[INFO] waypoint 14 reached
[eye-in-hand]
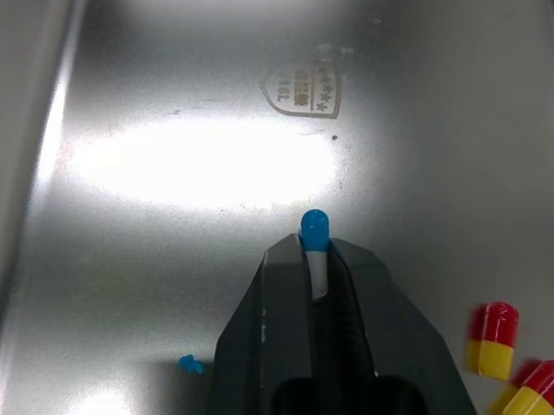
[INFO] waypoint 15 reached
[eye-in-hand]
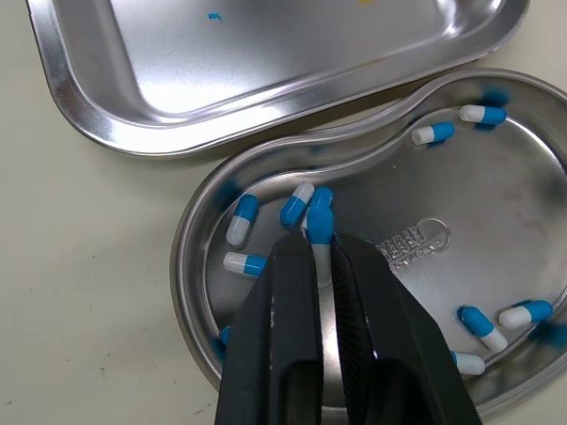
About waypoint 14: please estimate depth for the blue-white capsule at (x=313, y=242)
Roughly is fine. Approximately 99 millimeters.
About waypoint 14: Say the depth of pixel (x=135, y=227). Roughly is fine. Approximately 103 millimeters.
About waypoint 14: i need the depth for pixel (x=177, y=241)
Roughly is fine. Approximately 102 millimeters.
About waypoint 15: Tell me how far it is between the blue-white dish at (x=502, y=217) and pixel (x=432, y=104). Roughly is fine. Approximately 58 millimeters.
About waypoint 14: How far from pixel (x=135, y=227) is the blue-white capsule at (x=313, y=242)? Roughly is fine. Approximately 46 millimeters.
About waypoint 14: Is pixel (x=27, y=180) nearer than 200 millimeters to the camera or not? Yes.
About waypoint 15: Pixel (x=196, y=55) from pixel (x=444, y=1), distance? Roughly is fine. Approximately 130 millimeters.
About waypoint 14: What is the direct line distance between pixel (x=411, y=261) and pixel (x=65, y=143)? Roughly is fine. Approximately 99 millimeters.
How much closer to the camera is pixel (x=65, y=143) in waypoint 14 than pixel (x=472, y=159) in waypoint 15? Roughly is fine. 52 millimeters.
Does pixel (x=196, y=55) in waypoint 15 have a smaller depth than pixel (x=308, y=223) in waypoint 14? No.
